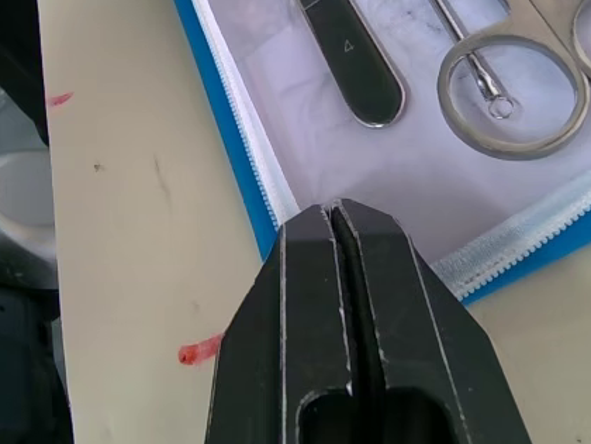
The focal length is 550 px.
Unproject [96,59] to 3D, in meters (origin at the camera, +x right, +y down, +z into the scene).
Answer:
(-0.061, -0.050, 0.164)

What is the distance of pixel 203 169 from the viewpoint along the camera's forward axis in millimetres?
129

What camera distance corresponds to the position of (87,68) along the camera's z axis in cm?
16.4

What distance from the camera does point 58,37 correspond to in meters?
0.179

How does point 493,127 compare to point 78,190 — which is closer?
point 493,127

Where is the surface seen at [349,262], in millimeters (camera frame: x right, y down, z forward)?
(7, 5, 77)

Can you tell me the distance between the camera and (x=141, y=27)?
0.523ft

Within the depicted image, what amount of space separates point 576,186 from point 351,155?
40 mm

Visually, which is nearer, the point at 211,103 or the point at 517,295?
the point at 517,295

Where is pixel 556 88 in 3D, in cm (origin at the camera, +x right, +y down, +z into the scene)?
(4.6, -2.4, 9.7)

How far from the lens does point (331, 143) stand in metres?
0.111

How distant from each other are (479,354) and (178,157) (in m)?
0.091

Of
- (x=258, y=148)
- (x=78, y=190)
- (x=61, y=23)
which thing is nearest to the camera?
(x=258, y=148)

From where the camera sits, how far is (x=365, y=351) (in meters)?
0.064

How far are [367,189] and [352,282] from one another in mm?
35

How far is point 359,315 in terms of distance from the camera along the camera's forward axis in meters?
0.067

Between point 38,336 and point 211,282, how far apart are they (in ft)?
0.705

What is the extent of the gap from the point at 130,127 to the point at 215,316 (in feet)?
0.201

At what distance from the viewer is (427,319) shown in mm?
66

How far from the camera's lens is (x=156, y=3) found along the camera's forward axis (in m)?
0.160

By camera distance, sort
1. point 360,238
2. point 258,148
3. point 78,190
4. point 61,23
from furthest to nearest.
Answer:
point 61,23
point 78,190
point 258,148
point 360,238

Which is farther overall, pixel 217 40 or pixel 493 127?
pixel 217 40
